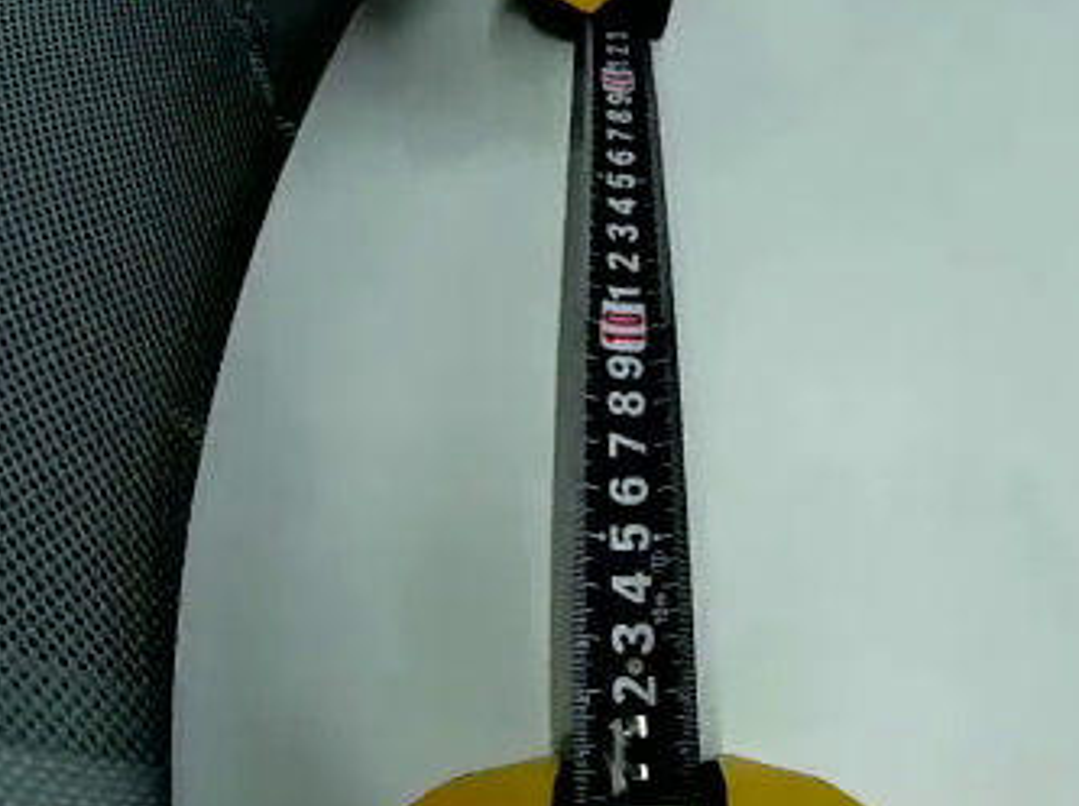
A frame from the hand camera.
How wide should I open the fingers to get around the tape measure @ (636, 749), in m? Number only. 0.023
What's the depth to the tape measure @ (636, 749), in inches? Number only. 4.2
